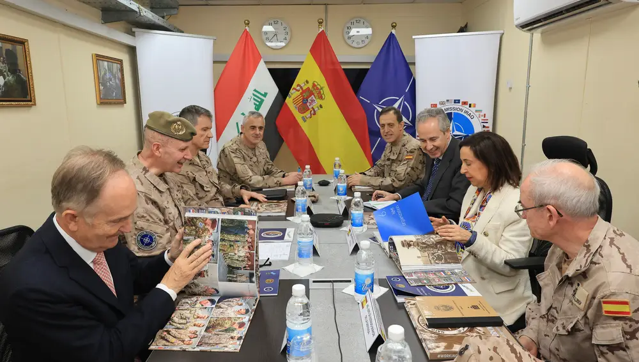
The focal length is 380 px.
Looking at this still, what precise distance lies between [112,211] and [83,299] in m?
0.26

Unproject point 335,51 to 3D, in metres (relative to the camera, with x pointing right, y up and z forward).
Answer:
(0.23, 1.80, 5.31)

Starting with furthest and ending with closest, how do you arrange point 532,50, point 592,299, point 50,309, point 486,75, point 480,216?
1. point 486,75
2. point 532,50
3. point 480,216
4. point 592,299
5. point 50,309

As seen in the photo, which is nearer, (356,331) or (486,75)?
(356,331)

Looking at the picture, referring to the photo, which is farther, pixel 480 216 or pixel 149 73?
pixel 149 73

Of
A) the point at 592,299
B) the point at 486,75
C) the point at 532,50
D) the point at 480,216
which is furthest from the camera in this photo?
the point at 486,75

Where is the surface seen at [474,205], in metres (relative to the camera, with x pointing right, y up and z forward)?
(0.84, -0.13, 2.06)

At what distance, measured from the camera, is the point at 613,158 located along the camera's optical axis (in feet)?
8.27

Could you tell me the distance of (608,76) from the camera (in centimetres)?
257

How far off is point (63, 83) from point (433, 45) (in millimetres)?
3728

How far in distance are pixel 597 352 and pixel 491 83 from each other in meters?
3.66

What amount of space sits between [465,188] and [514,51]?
223 cm

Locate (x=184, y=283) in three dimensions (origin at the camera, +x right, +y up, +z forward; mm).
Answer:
(-455, -344, 1286)

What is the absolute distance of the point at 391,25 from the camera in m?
5.18

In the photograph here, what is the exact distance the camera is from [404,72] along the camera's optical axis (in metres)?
4.89

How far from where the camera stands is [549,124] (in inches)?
129

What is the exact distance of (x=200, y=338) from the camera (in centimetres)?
118

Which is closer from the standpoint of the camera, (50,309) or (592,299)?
(50,309)

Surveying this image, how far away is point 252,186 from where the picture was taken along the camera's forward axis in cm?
354

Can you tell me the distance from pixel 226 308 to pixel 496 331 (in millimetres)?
890

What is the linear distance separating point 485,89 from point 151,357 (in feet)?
13.9

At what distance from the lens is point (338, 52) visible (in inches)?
209

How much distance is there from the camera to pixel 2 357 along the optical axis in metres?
1.22
